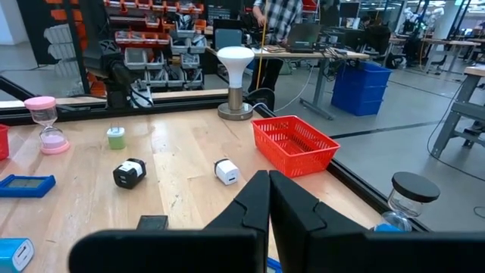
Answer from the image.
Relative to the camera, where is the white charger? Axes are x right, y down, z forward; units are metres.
(-0.028, 0.054, 0.398)
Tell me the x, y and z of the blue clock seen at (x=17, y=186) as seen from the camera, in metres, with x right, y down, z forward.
(-0.327, 0.070, 0.352)
